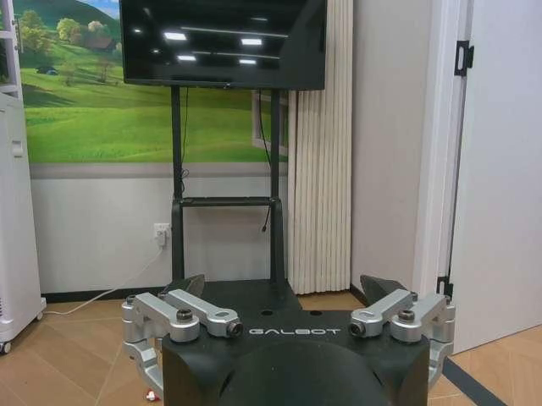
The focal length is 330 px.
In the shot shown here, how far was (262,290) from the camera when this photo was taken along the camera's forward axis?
181.7 centimetres

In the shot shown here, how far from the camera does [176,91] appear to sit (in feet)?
5.451

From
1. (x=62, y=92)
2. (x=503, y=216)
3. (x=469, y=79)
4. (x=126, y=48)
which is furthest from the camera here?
(x=62, y=92)

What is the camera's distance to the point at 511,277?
56.20 inches

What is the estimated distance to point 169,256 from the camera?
1.905 metres

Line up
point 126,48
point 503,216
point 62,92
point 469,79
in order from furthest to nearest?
1. point 62,92
2. point 126,48
3. point 503,216
4. point 469,79

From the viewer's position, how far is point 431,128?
1270 mm

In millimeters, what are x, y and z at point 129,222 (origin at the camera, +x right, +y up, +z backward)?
(-763, -89, -1835)

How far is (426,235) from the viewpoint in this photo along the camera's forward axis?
1.319 m

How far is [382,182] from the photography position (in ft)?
5.316

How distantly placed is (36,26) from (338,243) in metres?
1.921

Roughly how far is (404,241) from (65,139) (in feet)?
5.735

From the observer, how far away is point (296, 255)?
1.892 m

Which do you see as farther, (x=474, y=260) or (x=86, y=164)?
(x=86, y=164)

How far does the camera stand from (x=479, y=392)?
3.745 ft

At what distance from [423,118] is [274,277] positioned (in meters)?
1.117

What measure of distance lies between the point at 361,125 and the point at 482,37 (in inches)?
26.59

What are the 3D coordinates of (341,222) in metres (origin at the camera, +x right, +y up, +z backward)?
(0.428, -0.092, -1.911)

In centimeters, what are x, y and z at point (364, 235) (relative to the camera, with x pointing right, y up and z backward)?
(53.0, -16.1, -180.7)

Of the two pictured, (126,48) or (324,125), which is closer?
(126,48)

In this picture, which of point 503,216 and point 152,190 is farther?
point 152,190

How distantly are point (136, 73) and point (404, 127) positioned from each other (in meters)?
1.234

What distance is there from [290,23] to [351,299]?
1.506 metres
